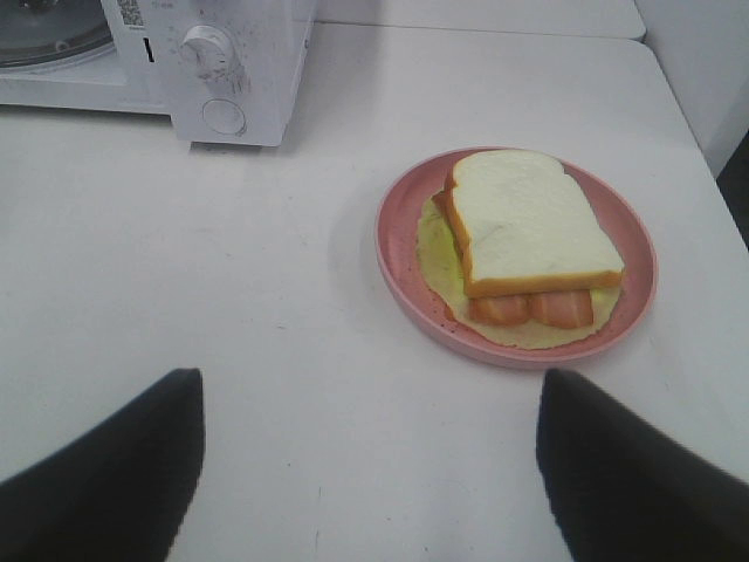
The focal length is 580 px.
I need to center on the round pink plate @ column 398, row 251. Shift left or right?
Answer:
Right.
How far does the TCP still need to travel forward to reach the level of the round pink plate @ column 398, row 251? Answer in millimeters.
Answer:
329 mm.
